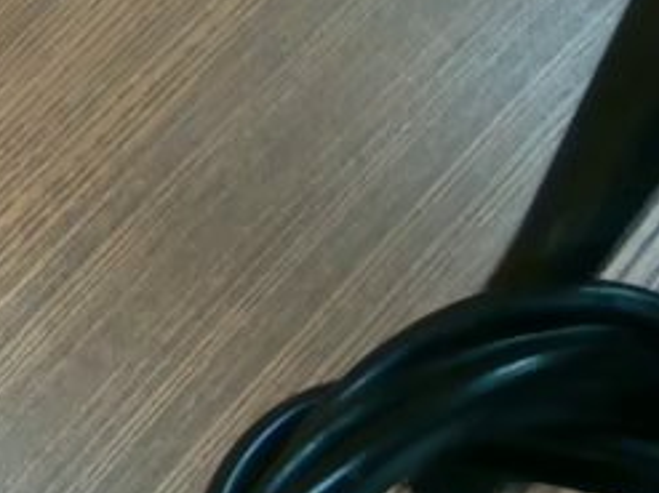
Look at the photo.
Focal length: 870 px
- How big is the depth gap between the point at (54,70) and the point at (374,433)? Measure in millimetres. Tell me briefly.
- The point at (54,70) is farther by 186 mm.
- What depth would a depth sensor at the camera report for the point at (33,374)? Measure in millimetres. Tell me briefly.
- I'd say 259 mm.
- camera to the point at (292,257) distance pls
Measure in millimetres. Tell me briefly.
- About 279 mm.
